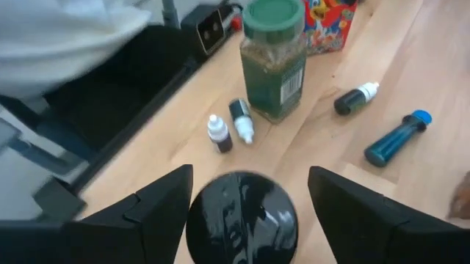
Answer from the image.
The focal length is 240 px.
Q1. In which vertical direction, as seen in the image, should the gripper move to get closer to the oregano jar?
A1. up

Q2. With the glossy black lid as the fixed target, is the oregano jar moved down or up in the image?
A2. down

Q3. Is the oregano jar located left of the jaws in this frame?
A3. No.

Q4. In camera depth, does carrying the glossy black lid to the oregano jar take it farther from the lens or closer to the lens?
A4. farther

